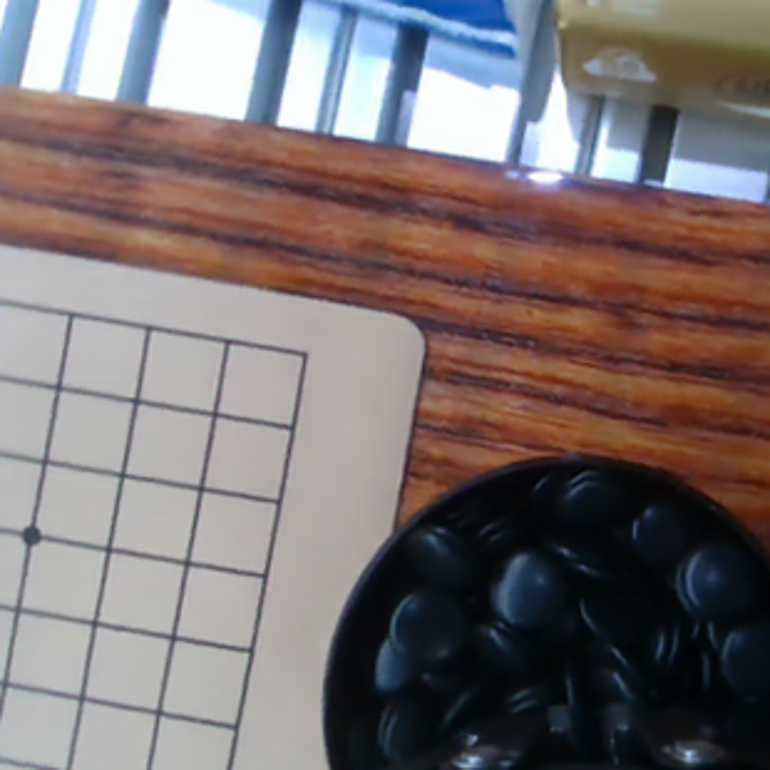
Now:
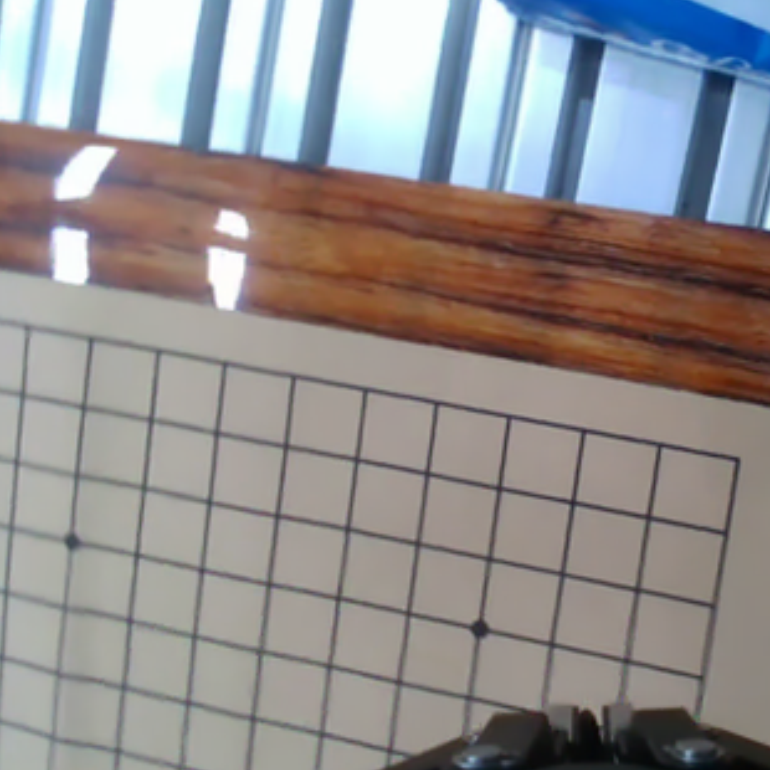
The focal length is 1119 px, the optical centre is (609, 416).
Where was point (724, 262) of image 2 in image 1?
[292, 164]
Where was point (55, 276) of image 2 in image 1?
out of view
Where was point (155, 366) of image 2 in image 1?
out of view
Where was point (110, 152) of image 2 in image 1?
out of view
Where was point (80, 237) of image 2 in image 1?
out of view
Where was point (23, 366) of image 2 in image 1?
out of view
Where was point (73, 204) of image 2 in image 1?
out of view
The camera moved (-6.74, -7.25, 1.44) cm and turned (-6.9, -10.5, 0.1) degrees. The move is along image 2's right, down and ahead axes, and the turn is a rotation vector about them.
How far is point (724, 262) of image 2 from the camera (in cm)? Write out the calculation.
In image 1: (292, 164)
Lens distortion: small
Corrected for the turn = (292, 164) rotated by (6.9, 10.5, -0.1) degrees = (497, 29)
Shift in y = 29 − 262 = -233 px
Pixels from centre = 29 − 416 = -387 px
Depth = (focal length × move down − pixels from centre × move ahead) / shift = (1119 × (-7.25) − (-387) × 1.44) / (-233) = (-8112.75 − (-557.28)) / (-233) = -7555.47 / (-233) = 32.4 cm
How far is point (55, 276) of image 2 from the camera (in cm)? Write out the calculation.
In image 1: out of view, so can't triangulate
Depth by eye ≈ 36.8 cm
